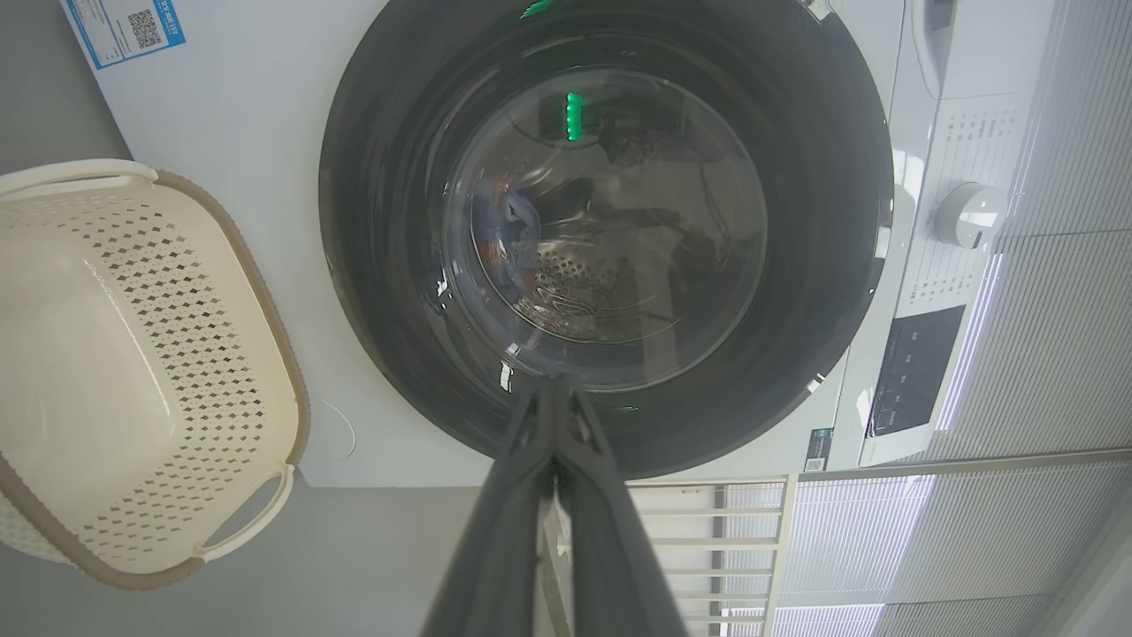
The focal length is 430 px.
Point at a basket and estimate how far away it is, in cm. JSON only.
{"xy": [155, 410], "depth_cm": 41.5}
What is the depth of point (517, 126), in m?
0.36
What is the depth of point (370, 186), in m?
0.35
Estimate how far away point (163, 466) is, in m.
0.40
